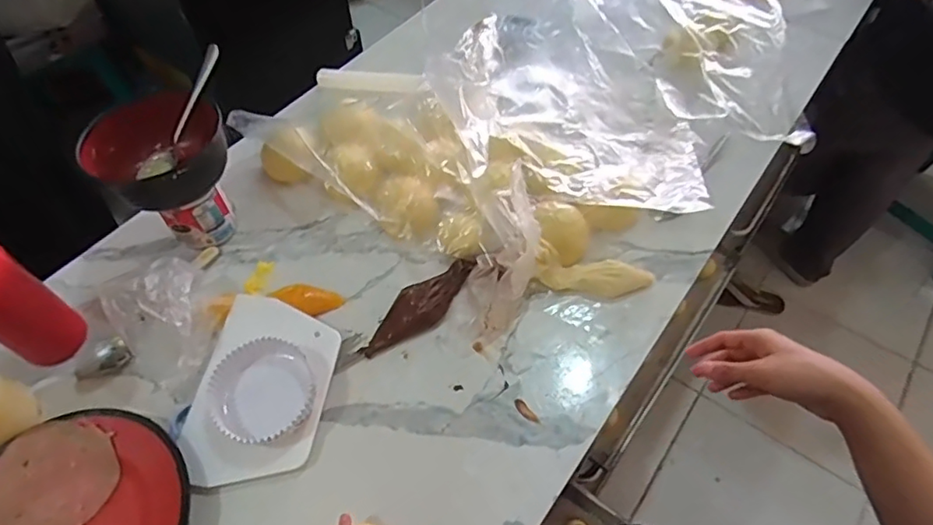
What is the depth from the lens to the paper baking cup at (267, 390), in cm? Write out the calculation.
Edges: (206, 392), (315, 392)
Physical size across the line of sight ≈ 10.7 cm
Apparent size = 315 - 206 = 109 px
Focal length ≈ 570 px
Distance from the camera = focal length × physical size / apparent size = 570 × 10.7 / 109 = 56.0 cm
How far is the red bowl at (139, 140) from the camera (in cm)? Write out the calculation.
Edges: (76, 151), (226, 151)
Physical size across the line of sight ≈ 16.3 cm
Apparent size = 226 - 76 = 150 px
Distance from the camera = focal length × physical size / apparent size = 570 × 16.3 / 150 = 61.9 cm
